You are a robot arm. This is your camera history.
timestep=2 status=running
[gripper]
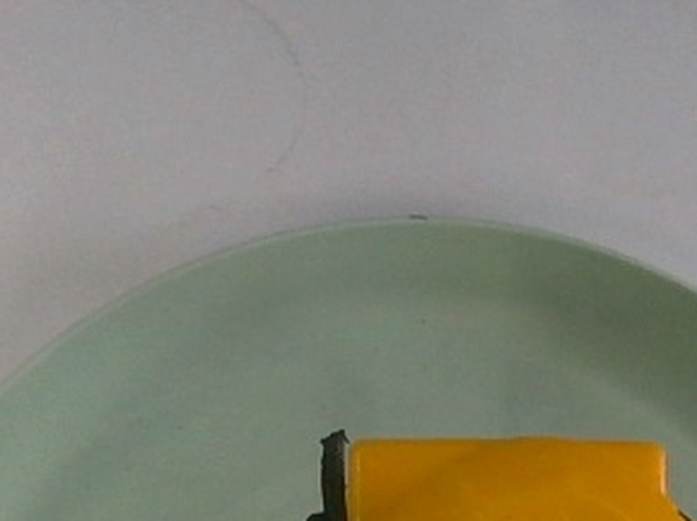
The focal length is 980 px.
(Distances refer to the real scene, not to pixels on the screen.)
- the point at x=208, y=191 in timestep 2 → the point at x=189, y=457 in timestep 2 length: 5 centimetres.
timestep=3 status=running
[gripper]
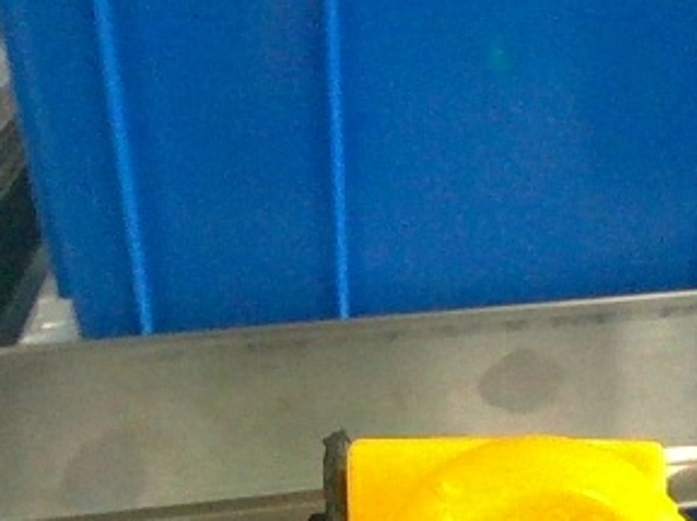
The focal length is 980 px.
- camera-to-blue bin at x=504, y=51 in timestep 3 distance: 30 centimetres.
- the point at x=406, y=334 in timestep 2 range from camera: 17 centimetres.
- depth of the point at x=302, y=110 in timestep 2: 20 centimetres.
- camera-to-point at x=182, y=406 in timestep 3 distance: 33 centimetres.
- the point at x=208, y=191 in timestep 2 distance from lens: 19 centimetres.
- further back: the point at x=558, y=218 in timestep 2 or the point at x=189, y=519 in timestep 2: The point at x=558, y=218 in timestep 2.
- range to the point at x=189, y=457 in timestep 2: 17 centimetres.
